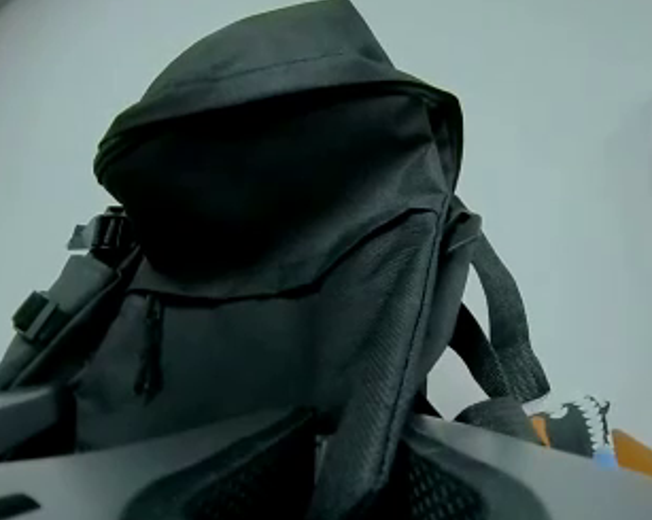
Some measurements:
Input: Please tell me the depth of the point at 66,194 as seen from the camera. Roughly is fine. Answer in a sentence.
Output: The estimated depth of the point at 66,194 from the camera is 772 millimetres.
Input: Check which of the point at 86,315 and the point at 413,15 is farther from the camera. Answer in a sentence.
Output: Out of the point at 86,315 and the point at 413,15, the one further from the camera is the point at 413,15.
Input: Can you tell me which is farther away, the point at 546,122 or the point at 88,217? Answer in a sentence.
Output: Given the point at 546,122 and the point at 88,217, the farther one from the lens is the point at 88,217.
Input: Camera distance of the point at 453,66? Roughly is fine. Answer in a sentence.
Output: From where the picture was taken, the point at 453,66 is about 614 millimetres away.
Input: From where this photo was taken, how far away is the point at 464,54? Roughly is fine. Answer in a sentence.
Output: The range from the camera to the point at 464,54 is 610 millimetres.
